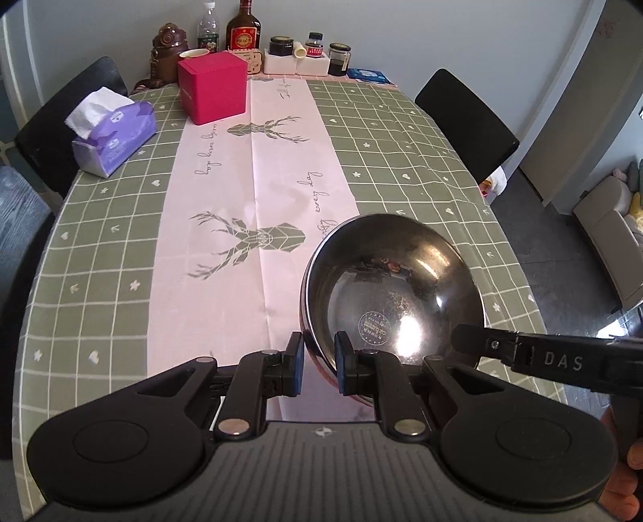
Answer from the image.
Question: camera to pixel (x=306, y=255) distance pls
Tell me briefly.
Answer: About 392mm from the camera.

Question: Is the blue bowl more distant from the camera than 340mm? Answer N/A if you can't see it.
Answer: N/A

Question: Is a red box visible?
Answer: yes

Question: Distance of pixel (x=393, y=239) from camera < 100mm?
Answer: no

Question: At which pixel can you see the steel bowl, and how far away, in millimetres? Answer N/A if you can't see it.
Answer: (x=392, y=289), 200mm

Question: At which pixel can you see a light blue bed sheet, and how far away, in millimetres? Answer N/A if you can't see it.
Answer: N/A

